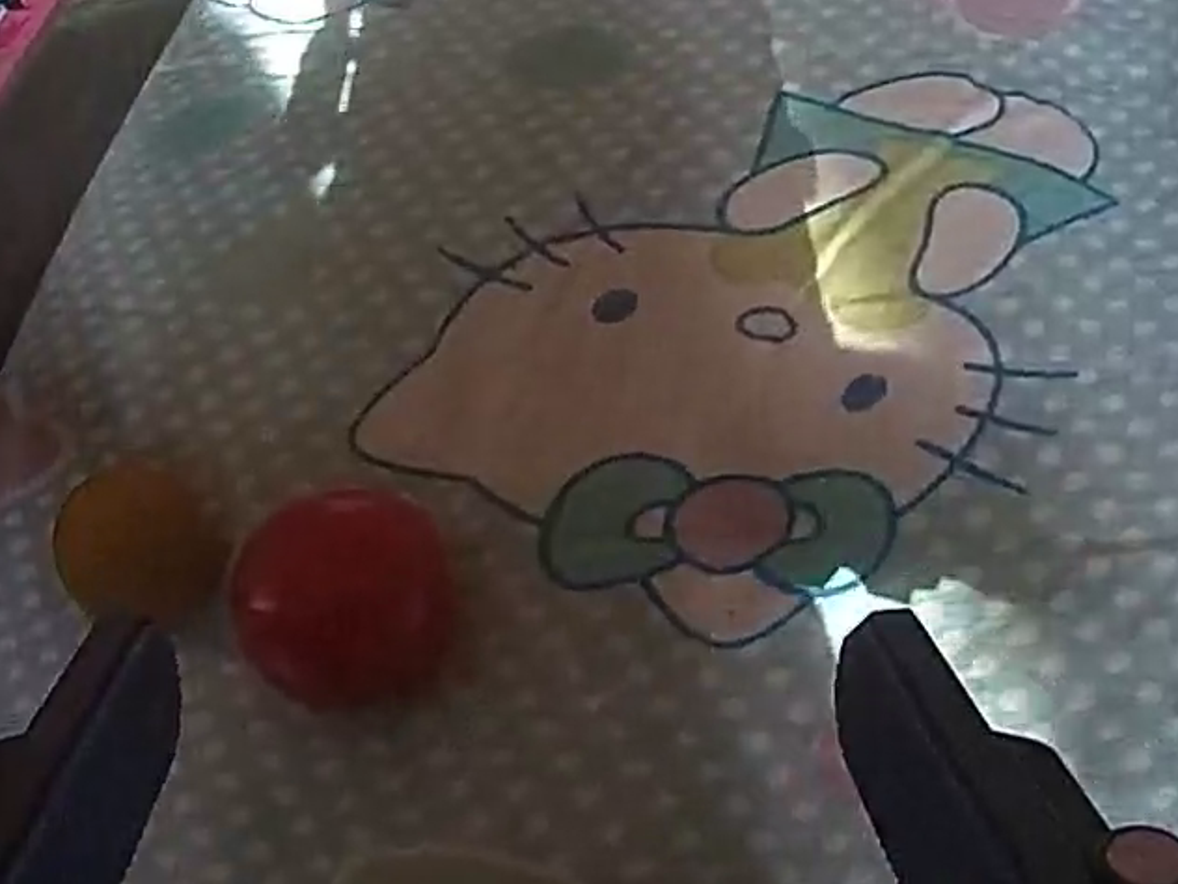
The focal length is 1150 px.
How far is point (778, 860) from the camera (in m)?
0.129
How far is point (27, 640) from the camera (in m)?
0.174
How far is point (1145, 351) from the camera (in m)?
0.158
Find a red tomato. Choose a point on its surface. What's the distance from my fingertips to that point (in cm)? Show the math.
Where the fingertips would meet: at (522, 644), depth ≈ 12.9 cm
Red tomato: at (343, 575), depth ≈ 14.8 cm
Forward = object depth − fingertip depth = 14.8 − 12.9 = 1.9 cm
Right of the fingertips ≈ -2.3 cm
Down from the fingertips ≈ -0.4 cm
Distance = √(forward² + right² + down²) = √(1.9² + (-2.3)² + (-0.4)²) = 3.0 cm
